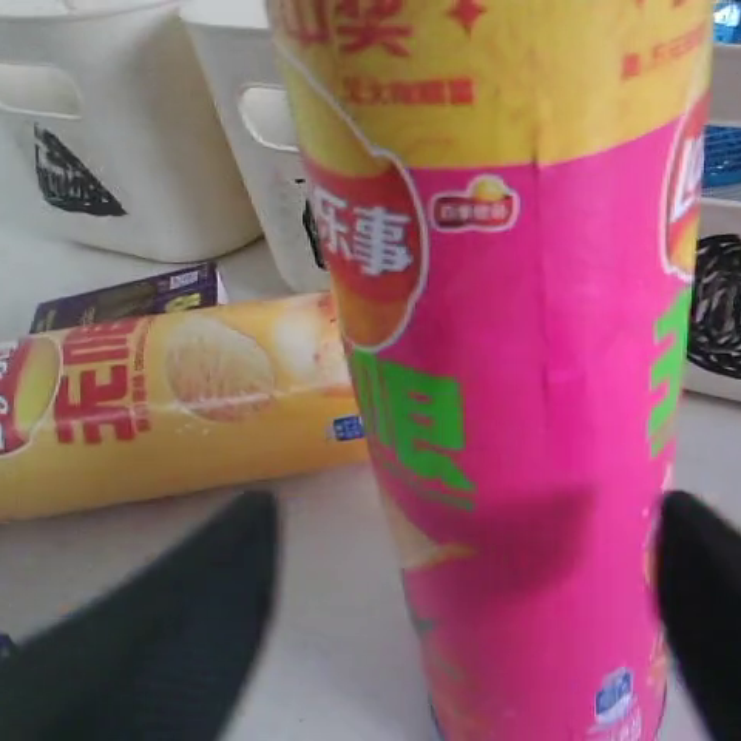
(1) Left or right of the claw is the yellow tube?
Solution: For the yellow tube, it's left.
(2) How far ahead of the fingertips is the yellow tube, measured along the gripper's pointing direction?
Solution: 5.4 inches.
